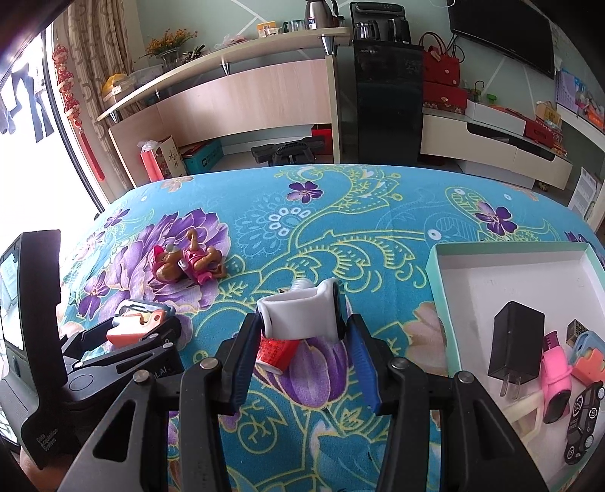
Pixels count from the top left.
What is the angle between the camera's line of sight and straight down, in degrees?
44°
